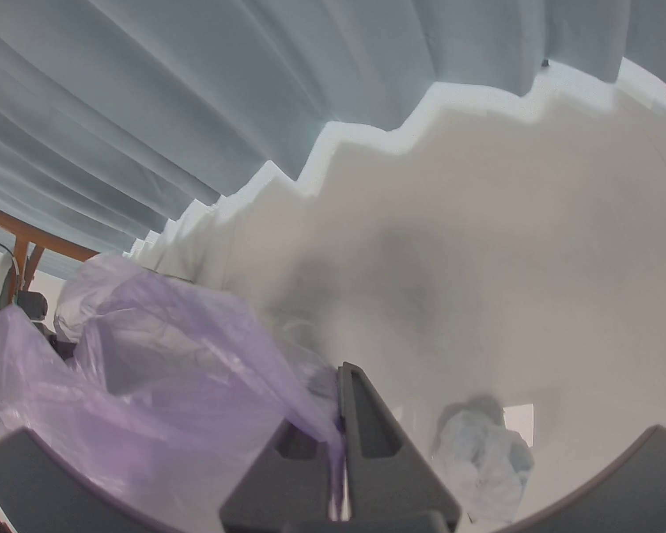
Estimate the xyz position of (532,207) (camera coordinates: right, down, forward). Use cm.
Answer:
(22.0, -6.2, 19.5)

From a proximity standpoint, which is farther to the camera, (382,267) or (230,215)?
(230,215)

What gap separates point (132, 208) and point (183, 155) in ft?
1.235

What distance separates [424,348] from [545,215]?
0.651 ft

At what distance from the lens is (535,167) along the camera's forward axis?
19.8 cm

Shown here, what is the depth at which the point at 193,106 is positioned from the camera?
0.944ft

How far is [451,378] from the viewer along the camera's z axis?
0.668 feet

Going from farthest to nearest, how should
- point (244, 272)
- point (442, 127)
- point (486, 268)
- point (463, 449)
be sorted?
point (244, 272), point (442, 127), point (486, 268), point (463, 449)

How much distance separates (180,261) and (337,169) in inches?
19.61

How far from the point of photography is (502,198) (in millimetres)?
216

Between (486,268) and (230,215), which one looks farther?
(230,215)

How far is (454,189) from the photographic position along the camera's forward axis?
249 millimetres

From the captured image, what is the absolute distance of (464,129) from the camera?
257 mm

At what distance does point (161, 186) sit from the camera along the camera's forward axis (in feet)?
1.554

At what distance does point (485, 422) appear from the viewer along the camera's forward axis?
16.0 centimetres

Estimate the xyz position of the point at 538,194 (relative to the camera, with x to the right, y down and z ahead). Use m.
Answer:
(0.230, -0.078, 0.192)

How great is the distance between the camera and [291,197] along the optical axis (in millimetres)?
394

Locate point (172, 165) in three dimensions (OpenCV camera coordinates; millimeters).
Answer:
(-322, -197, 377)

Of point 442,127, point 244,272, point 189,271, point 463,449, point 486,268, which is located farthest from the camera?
point 189,271

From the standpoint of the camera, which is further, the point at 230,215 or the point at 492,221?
the point at 230,215

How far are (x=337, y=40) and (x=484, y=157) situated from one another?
0.758ft

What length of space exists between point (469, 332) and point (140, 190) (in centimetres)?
70.3

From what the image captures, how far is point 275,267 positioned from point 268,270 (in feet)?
0.054
